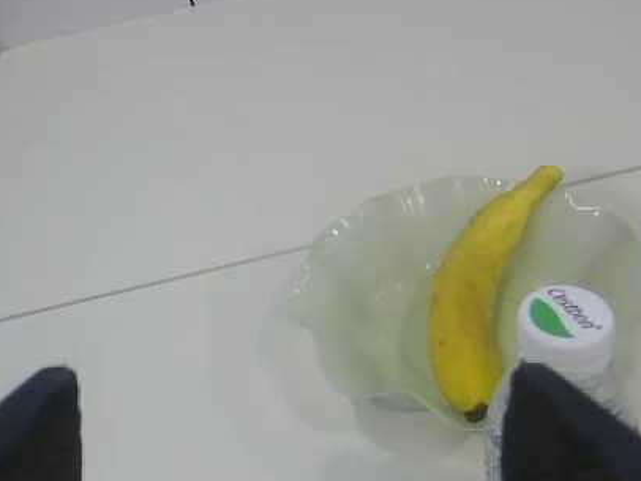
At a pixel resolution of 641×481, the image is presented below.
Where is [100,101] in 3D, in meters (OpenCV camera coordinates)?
(-0.251, -0.159, 0.870)

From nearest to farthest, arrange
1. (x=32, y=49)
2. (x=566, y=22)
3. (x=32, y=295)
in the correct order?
(x=32, y=295) → (x=566, y=22) → (x=32, y=49)

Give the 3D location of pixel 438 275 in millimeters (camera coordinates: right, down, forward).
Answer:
(76, 22, 507)

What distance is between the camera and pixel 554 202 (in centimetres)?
52.2

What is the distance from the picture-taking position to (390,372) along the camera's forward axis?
1.621 feet

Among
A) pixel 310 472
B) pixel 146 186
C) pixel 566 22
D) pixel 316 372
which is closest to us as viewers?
pixel 310 472

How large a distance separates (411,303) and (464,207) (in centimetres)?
8.0

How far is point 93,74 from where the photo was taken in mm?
929

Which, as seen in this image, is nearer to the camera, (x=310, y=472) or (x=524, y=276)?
(x=310, y=472)

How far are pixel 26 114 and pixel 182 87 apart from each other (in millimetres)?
186

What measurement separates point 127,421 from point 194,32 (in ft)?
2.025

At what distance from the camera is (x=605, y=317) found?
27.2 cm

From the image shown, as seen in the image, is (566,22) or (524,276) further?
(566,22)

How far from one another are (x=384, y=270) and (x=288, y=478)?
16.3 centimetres

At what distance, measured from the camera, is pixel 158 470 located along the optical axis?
469 millimetres

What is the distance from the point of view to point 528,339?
0.275m

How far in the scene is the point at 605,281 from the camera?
496mm

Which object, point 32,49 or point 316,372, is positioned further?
point 32,49

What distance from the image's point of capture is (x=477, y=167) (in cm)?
66.1

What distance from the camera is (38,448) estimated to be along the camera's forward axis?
100mm

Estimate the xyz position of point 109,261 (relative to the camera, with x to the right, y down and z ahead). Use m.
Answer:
(-0.175, 0.017, 0.637)

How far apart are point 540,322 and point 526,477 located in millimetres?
171

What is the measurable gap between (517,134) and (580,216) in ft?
0.628
